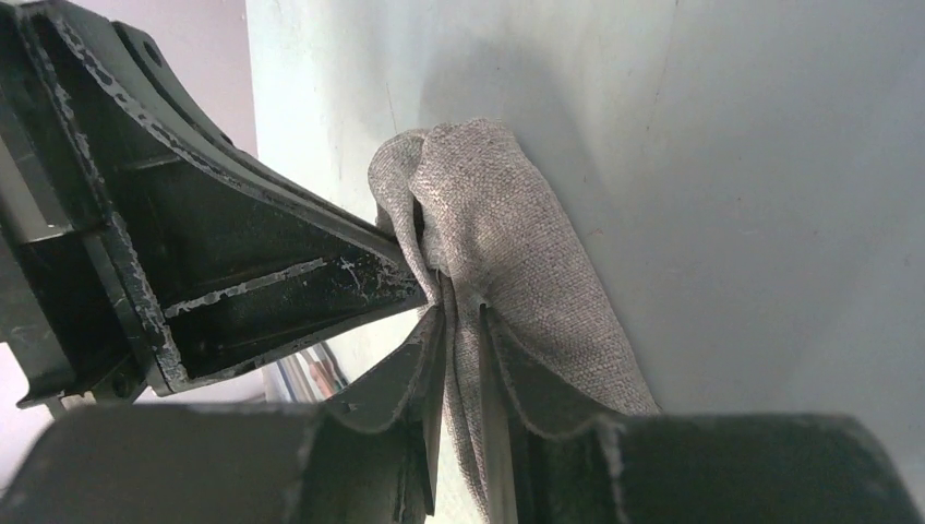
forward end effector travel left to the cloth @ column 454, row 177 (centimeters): 1.5
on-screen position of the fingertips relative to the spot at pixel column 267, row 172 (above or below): below
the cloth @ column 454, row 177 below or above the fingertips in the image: above
